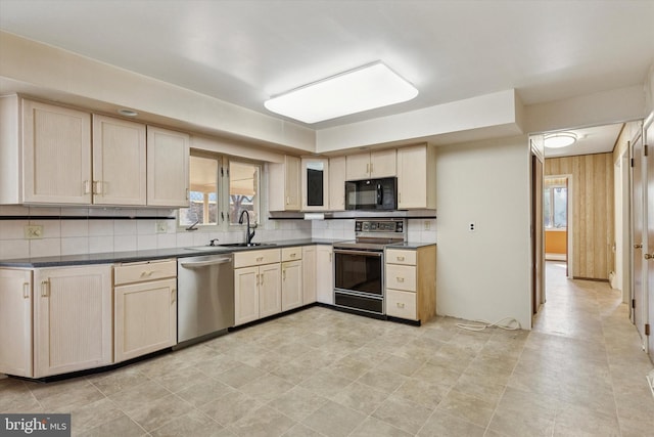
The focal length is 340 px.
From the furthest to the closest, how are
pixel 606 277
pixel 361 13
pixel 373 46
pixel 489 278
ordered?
1. pixel 606 277
2. pixel 489 278
3. pixel 373 46
4. pixel 361 13

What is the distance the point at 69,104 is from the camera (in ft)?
8.21

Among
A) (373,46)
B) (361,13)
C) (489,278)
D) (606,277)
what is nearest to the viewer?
(361,13)

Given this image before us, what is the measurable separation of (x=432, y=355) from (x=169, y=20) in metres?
3.08

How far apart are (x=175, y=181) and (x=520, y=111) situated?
335cm

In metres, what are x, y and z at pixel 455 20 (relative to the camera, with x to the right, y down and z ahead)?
(0.75, -1.16, 1.98)

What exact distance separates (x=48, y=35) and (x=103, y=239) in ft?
5.31

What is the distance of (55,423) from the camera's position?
197cm

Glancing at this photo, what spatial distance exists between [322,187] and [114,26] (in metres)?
2.93

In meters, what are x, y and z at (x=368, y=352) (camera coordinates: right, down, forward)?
(0.36, 1.17, 2.95)

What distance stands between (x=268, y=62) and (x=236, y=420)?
2370mm

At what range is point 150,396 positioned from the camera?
7.31 ft

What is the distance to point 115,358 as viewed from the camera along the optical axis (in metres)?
2.59

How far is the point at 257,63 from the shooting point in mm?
2482

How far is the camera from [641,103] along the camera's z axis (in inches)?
115

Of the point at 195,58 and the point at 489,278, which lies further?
the point at 489,278

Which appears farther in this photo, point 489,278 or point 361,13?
point 489,278

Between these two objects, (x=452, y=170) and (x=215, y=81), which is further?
(x=452, y=170)

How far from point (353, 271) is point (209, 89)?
98.7 inches

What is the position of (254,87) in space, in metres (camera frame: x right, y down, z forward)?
(-0.62, -1.13, 2.91)

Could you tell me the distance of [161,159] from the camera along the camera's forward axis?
3.08 meters

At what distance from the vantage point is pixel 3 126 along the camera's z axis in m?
2.33

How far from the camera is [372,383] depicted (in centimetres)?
241
